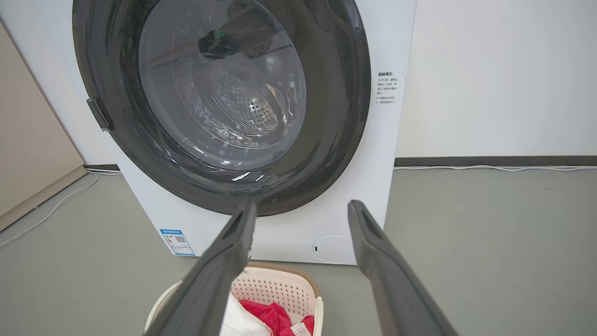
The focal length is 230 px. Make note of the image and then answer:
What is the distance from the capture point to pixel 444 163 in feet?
2.896

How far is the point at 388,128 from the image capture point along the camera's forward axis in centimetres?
37.7

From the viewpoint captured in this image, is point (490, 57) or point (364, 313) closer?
point (364, 313)

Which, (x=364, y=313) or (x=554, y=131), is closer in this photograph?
(x=364, y=313)

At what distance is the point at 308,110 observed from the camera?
365mm

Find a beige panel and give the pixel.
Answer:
(32, 154)

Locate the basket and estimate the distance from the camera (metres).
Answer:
(280, 287), 0.480 metres

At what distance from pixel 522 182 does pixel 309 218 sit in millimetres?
749

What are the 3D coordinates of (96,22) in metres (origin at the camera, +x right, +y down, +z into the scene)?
(-0.309, -0.226, 0.334)

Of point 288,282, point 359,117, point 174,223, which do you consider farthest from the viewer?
point 174,223

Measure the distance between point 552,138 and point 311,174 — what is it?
95.1 centimetres

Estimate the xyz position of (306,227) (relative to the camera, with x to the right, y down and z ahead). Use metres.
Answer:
(0.022, 0.140, 0.542)

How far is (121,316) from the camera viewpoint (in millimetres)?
569

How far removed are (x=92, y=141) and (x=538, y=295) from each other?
67.08 inches

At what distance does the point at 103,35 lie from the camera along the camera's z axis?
1.145 feet

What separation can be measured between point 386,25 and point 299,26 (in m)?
0.114

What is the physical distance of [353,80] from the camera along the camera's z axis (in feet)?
1.032

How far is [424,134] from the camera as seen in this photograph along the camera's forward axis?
2.752 ft

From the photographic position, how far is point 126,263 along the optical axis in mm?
711
